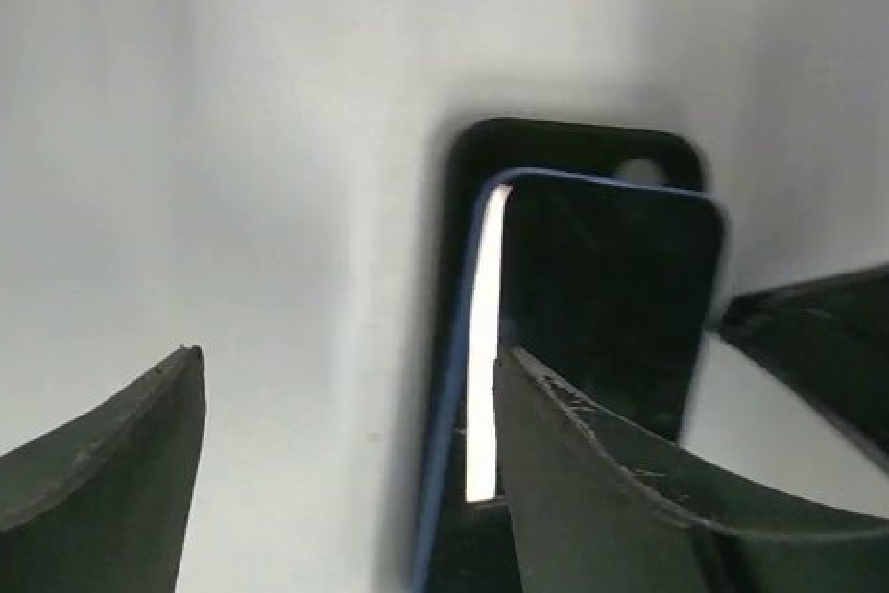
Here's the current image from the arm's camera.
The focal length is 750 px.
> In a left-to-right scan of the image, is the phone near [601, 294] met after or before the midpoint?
after
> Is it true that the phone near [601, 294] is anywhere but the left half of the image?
yes
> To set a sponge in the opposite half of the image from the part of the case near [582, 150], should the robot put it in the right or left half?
left
